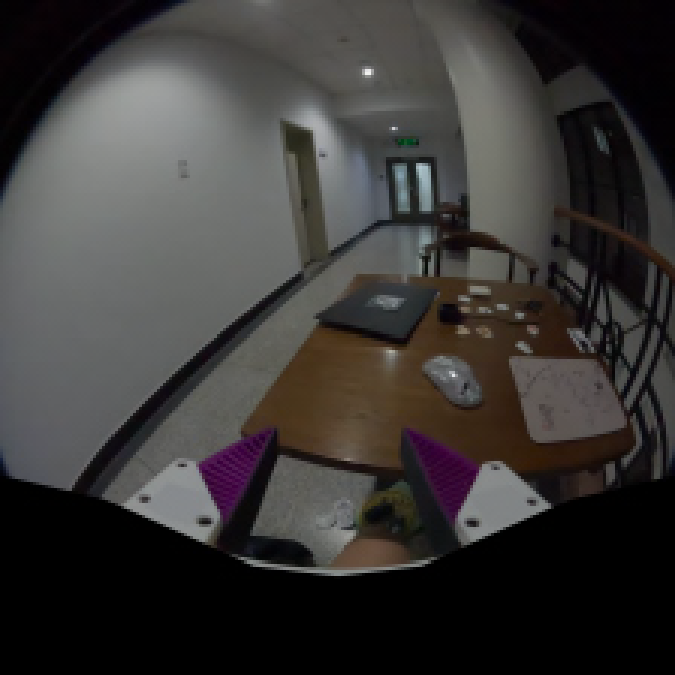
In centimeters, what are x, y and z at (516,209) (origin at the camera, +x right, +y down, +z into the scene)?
(117.2, -83.4, 127.1)

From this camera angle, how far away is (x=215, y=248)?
1.90 m

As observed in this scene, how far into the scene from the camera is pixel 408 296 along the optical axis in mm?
721

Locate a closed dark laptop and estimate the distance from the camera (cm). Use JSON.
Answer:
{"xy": [378, 308], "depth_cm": 66.1}

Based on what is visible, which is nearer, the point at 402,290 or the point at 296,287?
the point at 402,290

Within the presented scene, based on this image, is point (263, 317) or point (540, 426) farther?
point (263, 317)

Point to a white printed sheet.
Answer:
(565, 393)

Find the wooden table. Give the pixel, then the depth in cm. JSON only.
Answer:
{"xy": [363, 387], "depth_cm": 44.0}

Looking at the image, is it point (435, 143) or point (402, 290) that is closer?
point (402, 290)

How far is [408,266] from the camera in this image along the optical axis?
354.9 cm

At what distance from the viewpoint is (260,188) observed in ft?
7.48

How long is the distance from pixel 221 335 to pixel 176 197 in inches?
48.08

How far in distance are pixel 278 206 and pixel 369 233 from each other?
153.64 inches

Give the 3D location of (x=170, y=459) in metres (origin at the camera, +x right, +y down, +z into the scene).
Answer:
(-0.956, 0.701, 1.148)

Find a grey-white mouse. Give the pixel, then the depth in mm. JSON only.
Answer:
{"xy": [453, 378], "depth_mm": 396}

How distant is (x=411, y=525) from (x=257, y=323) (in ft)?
7.20

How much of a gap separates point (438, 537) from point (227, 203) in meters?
2.42

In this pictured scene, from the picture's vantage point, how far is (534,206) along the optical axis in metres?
1.15

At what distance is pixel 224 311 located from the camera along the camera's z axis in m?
2.13

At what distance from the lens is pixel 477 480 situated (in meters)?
0.08

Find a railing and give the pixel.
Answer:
[619,257]

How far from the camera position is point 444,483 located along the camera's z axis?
0.09m
